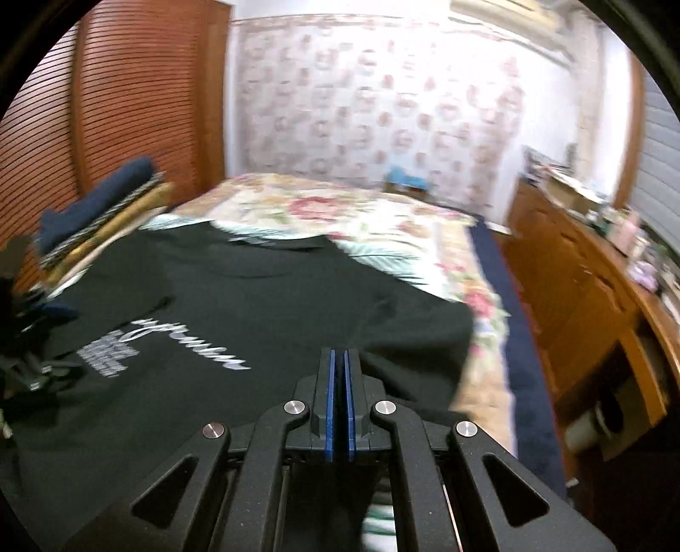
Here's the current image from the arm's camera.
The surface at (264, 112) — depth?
About 174 cm
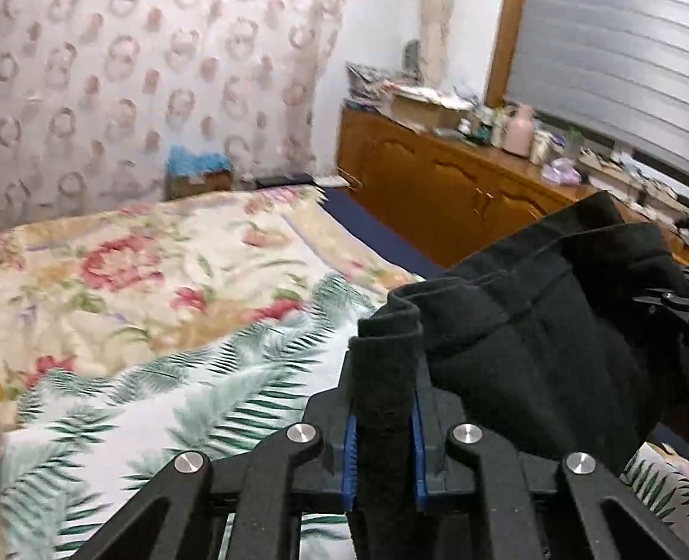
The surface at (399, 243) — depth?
About 117 cm
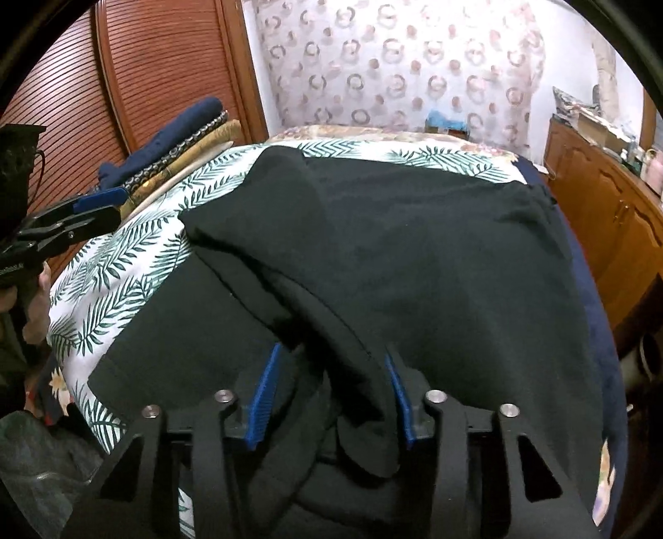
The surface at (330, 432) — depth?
About 10 cm
